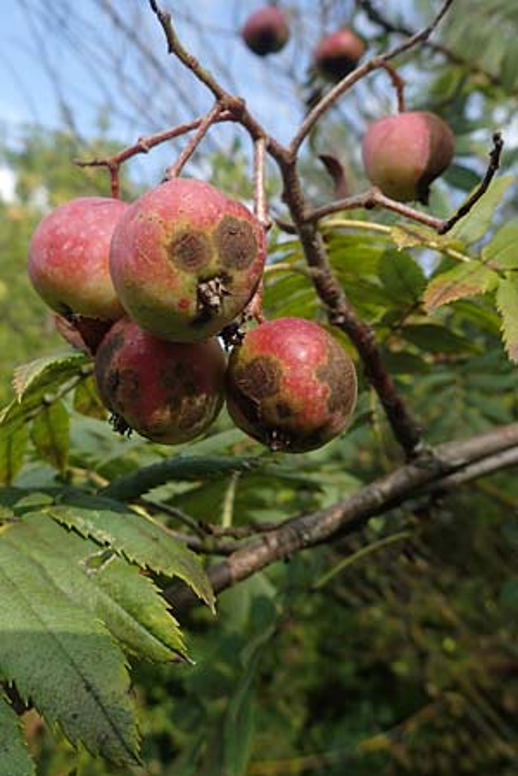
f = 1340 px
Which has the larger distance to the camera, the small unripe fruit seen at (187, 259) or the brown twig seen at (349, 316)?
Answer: brown twig
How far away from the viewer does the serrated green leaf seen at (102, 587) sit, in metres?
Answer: 0.225
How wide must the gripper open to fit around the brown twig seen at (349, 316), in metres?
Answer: 0.005
